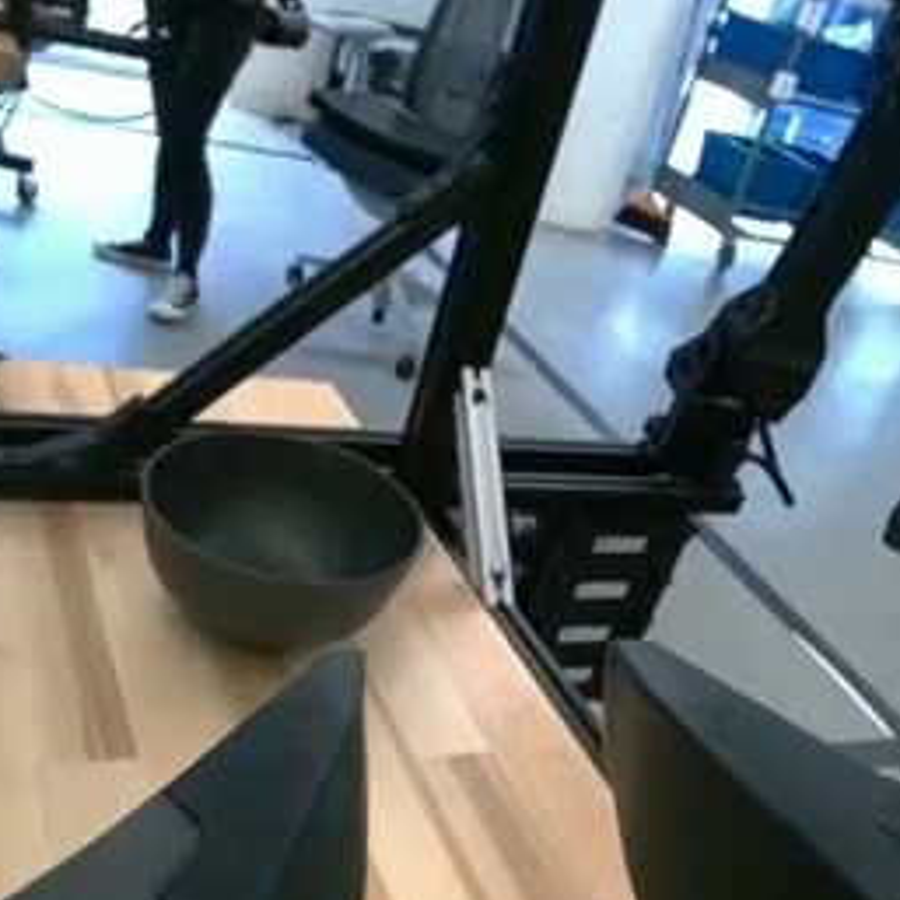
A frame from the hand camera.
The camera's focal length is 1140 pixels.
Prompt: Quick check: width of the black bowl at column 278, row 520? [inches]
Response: Around 5.6 inches across.

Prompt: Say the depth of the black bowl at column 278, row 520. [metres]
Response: About 0.651 metres from the camera.

